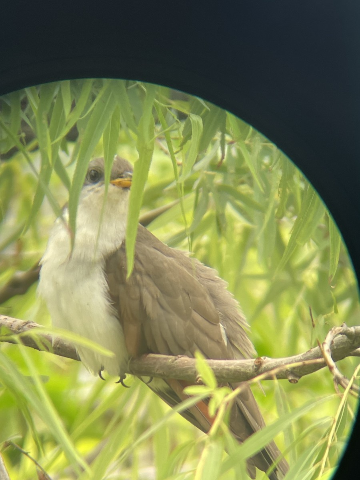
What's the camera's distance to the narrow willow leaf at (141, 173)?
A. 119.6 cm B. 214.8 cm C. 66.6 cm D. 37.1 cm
D

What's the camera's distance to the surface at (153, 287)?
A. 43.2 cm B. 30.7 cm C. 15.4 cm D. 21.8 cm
A

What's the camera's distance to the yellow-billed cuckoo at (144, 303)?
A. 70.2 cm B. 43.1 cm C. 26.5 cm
B

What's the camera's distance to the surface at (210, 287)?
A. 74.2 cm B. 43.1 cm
B

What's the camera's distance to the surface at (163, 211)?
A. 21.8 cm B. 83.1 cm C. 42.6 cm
C

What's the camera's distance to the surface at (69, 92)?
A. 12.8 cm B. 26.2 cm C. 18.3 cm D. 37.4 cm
D

